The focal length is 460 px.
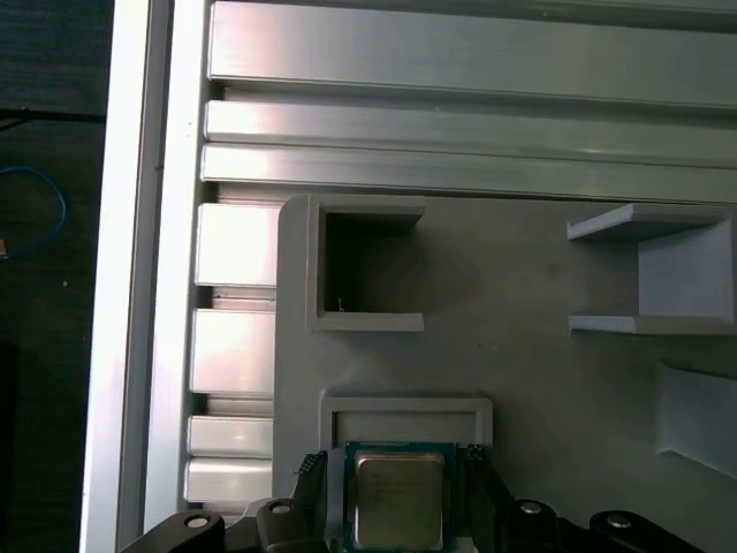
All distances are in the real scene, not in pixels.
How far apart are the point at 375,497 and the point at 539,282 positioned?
9.5 cm

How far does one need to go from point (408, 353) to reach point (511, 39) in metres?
0.130

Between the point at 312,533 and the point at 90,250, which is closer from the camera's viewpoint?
the point at 312,533

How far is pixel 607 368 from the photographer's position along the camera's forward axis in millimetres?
168

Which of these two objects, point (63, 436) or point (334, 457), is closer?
point (334, 457)

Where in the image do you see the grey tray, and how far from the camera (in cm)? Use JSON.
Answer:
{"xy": [518, 381], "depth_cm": 16.6}

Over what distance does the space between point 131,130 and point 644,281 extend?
20.1cm

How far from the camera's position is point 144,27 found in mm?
174

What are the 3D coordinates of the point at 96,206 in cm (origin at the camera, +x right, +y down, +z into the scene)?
(-61.6, -17.0, 102.0)

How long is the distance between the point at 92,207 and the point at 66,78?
12.13 inches

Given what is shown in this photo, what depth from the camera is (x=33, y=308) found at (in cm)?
99.9

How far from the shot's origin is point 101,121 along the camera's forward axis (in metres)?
1.015

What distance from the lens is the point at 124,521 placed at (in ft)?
0.546

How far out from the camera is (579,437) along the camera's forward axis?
16.7 cm

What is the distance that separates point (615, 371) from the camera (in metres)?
0.168

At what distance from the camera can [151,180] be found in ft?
0.569

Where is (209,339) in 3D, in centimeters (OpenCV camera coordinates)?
(-6.0, 2.1, 17.0)

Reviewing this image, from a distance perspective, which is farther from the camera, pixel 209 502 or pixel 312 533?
pixel 209 502
